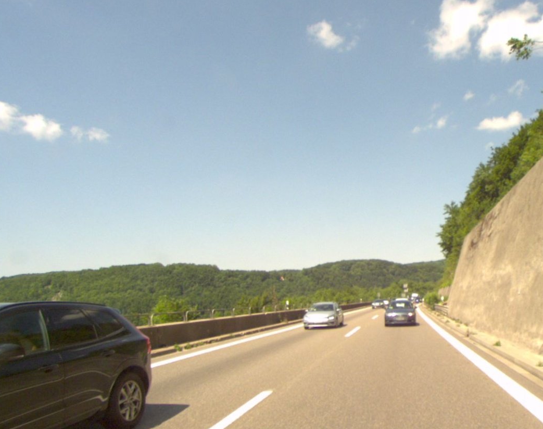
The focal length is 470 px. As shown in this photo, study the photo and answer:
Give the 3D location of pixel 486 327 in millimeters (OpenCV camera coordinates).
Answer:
(7666, 3907, 15377)

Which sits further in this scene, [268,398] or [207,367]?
[207,367]

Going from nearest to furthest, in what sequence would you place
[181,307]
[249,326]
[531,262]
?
[531,262], [249,326], [181,307]

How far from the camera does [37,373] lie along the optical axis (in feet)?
16.9

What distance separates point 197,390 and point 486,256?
1556cm

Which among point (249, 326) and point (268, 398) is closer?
point (268, 398)

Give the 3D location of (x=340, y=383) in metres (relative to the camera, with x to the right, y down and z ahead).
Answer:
(1.31, 3.22, 8.70)

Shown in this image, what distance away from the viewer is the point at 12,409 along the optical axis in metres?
4.71

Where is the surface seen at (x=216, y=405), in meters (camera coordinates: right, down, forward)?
(-0.87, 3.12, 7.86)

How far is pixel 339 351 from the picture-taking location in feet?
46.9

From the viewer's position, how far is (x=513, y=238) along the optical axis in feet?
49.9

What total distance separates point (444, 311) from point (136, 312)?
2655 cm

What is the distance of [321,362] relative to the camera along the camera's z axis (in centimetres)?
1225

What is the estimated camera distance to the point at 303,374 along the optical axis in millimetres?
10275

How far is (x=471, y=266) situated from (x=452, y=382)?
738 inches

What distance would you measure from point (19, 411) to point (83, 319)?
63.9 inches

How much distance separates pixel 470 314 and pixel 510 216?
5.71 m

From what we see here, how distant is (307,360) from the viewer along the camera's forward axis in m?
12.8

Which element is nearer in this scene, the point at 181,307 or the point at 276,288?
the point at 181,307

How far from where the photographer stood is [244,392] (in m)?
8.73

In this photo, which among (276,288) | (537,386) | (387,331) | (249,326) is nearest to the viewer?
(537,386)

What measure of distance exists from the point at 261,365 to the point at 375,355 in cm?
313

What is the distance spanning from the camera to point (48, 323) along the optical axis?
570 cm
